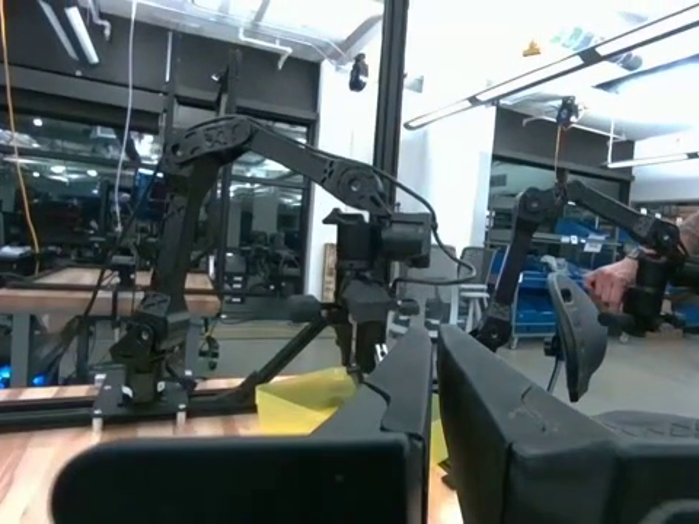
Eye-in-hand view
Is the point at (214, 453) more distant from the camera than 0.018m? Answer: yes
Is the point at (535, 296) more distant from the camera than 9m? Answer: no
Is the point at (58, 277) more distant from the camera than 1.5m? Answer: yes
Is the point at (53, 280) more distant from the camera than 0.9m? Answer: yes
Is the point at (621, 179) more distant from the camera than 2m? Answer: yes
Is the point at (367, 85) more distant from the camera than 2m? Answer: yes
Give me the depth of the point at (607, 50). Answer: 2.65m
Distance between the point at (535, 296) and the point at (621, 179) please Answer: 1.95m
